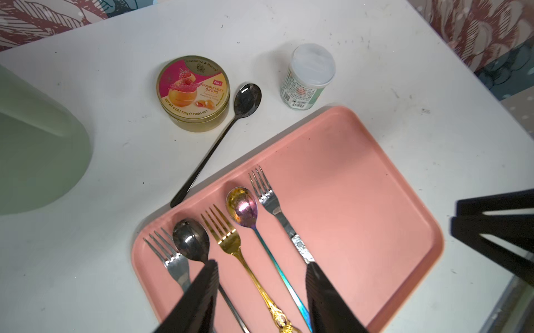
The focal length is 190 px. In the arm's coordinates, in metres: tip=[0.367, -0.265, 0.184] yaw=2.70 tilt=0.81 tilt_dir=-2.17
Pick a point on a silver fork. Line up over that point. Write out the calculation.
Silver fork: pixel (266, 194)
Going straight down, the gripper lands at: (243, 244)
Offset right in the picture ≈ 0.030 m
Offset up in the picture ≈ 0.062 m
Picture right, in the arm's axes = (cos(yaw), sin(yaw)) = (cos(2.70), sin(2.70)) = (-0.904, 0.427)
Picture up, in the arm's axes = (-sin(yaw), cos(yaw)) = (-0.427, -0.904)
Move = offset right * picture right + offset up * picture up = 0.030 * (-0.904, 0.427) + 0.062 * (-0.427, -0.904) = (-0.054, -0.043) m
New position = tip + move = (0.367, -0.265) + (-0.054, -0.043) = (0.313, -0.308) m
Distance to move = sqrt((-0.054)^2 + (-0.043)^2) = 0.069 m
Lined up to begin with (within 0.02 m)? 0.069 >= 0.02, so no
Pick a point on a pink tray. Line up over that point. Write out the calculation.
Pink tray: pixel (373, 239)
Going straight down, the gripper lands at: (243, 244)
Offset right in the picture ≈ 0.194 m
Offset up in the picture ≈ 0.004 m
Picture right, in the arm's axes = (cos(yaw), sin(yaw)) = (cos(2.70), sin(2.70)) = (-0.904, 0.427)
Picture up, in the arm's axes = (-sin(yaw), cos(yaw)) = (-0.427, -0.904)
Move = offset right * picture right + offset up * picture up = 0.194 * (-0.904, 0.427) + 0.004 * (-0.427, -0.904) = (-0.177, 0.079) m
New position = tip + move = (0.367, -0.265) + (-0.177, 0.079) = (0.190, -0.186) m
Distance to move = sqrt((-0.177)^2 + 0.079^2) = 0.194 m
Lined up to begin with (within 0.02 m)? 0.194 >= 0.02, so no
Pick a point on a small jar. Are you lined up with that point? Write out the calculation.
Small jar: pixel (312, 65)
Going straight down, the gripper lands at: (243, 244)
Offset right in the picture ≈ 0.084 m
Offset up in the picture ≈ 0.222 m
Picture right, in the arm's axes = (cos(yaw), sin(yaw)) = (cos(2.70), sin(2.70)) = (-0.904, 0.427)
Picture up, in the arm's axes = (-sin(yaw), cos(yaw)) = (-0.427, -0.904)
Move = offset right * picture right + offset up * picture up = 0.084 * (-0.904, 0.427) + 0.222 * (-0.427, -0.904) = (-0.171, -0.165) m
New position = tip + move = (0.367, -0.265) + (-0.171, -0.165) = (0.196, -0.430) m
Distance to move = sqrt((-0.171)^2 + (-0.165)^2) = 0.238 m
Lined up (within 0.02 m)? 0.238 >= 0.02, so no
